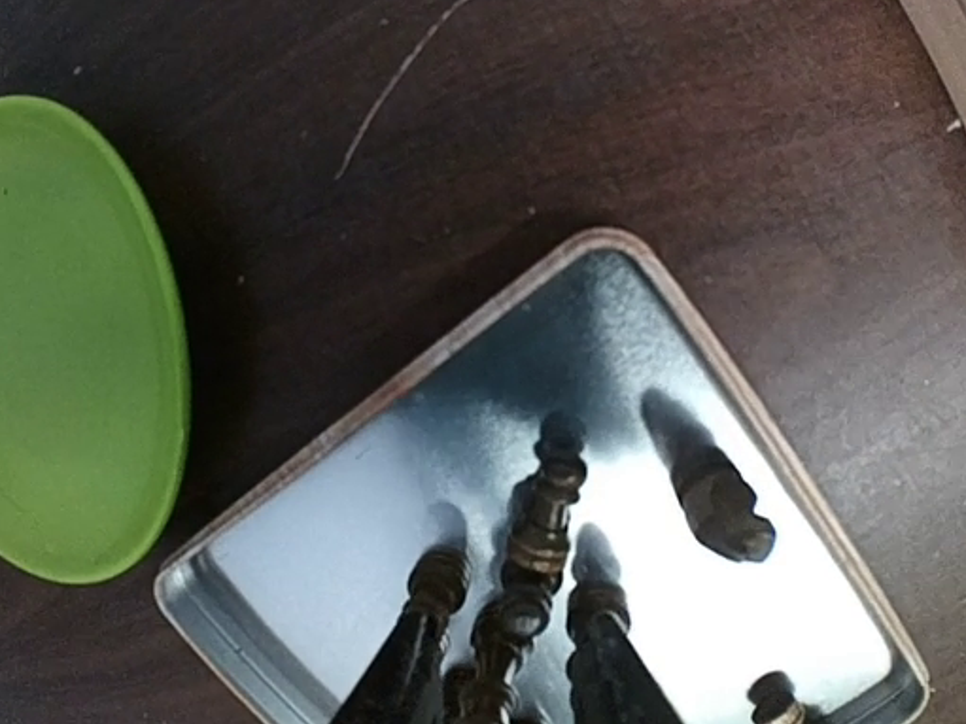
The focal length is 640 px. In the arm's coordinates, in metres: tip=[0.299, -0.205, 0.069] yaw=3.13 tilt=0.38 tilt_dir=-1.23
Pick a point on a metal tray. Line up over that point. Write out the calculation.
Metal tray: at (284, 594)
Going straight down, the gripper lands at: (535, 531)
Offset right in the image ≈ -0.073 m
Offset up in the image ≈ -0.034 m
Image right, in the arm's axes = (cos(yaw), sin(yaw)) = (cos(3.13), sin(3.13)) = (-1.000, 0.012)
Image up, in the arm's axes = (-sin(yaw), cos(yaw)) = (-0.012, -1.000)
Move = offset right * image right + offset up * image up = -0.073 * (-1.000, 0.012) + (-0.034) * (-0.012, -1.000) = (0.073, 0.033) m
Target = tip + move = (0.299, -0.205) + (0.073, 0.033) = (0.372, -0.172) m
Length of the move = sqrt(0.073^2 + 0.033^2) = 0.080 m
Already lined up (within 0.02 m)? 0.080 >= 0.02, so no
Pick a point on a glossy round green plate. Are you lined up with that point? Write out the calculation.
Glossy round green plate: at (36, 331)
Going straight down, the gripper lands at: (535, 531)
Offset right in the image ≈ -0.156 m
Offset up in the image ≈ 0.041 m
Image right, in the arm's axes = (cos(yaw), sin(yaw)) = (cos(3.13), sin(3.13)) = (-1.000, 0.012)
Image up, in the arm's axes = (-sin(yaw), cos(yaw)) = (-0.012, -1.000)
Move = offset right * image right + offset up * image up = -0.156 * (-1.000, 0.012) + 0.041 * (-0.012, -1.000) = (0.156, -0.043) m
Target = tip + move = (0.299, -0.205) + (0.156, -0.043) = (0.455, -0.248) m
Length of the move = sqrt(0.156^2 + (-0.043)^2) = 0.162 m
Lined up (within 0.02 m)? 0.162 >= 0.02, so no
